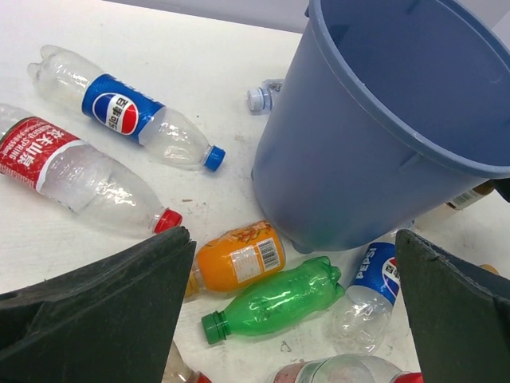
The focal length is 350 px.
I need to move sideways to line up with the orange juice bottle at pixel 241,257, and the move is 6 cm to the left.
Depth-wise, along the approach, the green bottle at pixel 301,290 lies in front of the fingers by 8 cm.
With respect to the fingers, the Pepsi bottle at pixel 72,81 is located on the left.
Counting only the direction the gripper points, the Pepsi bottle at pixel 72,81 is ahead of the jaw tips by 26 cm.
